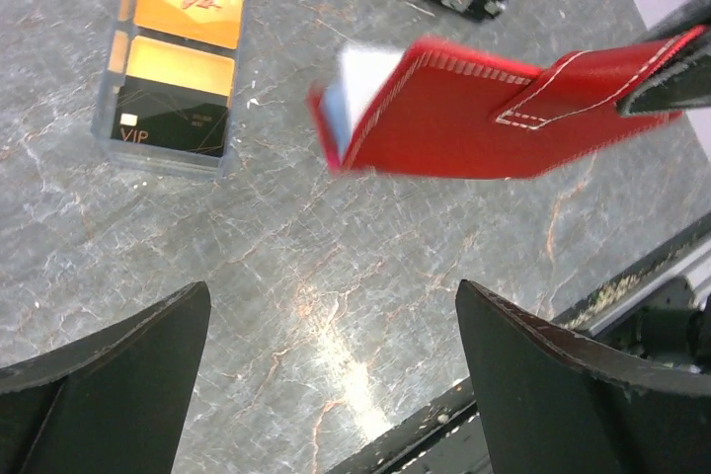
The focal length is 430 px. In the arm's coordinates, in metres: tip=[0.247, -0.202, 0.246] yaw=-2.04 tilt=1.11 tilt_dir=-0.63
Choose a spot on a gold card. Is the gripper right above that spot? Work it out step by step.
Gold card: at (201, 20)
Where the gripper would land: (252, 312)
Error right in the picture ~ -0.056 m
Error up in the picture ~ 0.253 m
Picture right, in the arm's axes = (cos(yaw), sin(yaw)) = (cos(-2.04), sin(-2.04)) = (-0.452, -0.892)
Picture up, in the arm's axes = (-sin(yaw), cos(yaw)) = (0.892, -0.452)
Move = error right * picture right + error up * picture up = -0.056 * (-0.452, -0.892) + 0.253 * (0.892, -0.452) = (0.251, -0.064) m
Goal = tip + move = (0.247, -0.202) + (0.251, -0.064) = (0.498, -0.266) m
Length of the move = sqrt(0.251**2 + (-0.064)**2) = 0.259 m
Lined up (within 0.02 m)? 0.259 >= 0.02, so no
